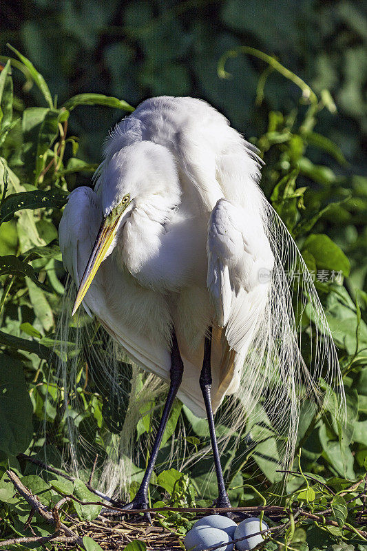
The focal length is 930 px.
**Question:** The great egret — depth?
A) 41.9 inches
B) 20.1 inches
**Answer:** A

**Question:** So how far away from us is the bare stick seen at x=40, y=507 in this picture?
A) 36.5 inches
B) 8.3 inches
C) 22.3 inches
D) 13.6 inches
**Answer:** A

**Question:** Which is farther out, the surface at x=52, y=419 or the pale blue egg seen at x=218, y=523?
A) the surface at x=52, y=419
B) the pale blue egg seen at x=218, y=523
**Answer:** A

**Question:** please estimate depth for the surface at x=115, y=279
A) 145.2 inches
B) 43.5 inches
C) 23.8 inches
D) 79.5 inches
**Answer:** B

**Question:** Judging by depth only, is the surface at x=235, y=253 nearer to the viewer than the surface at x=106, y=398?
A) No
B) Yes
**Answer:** B

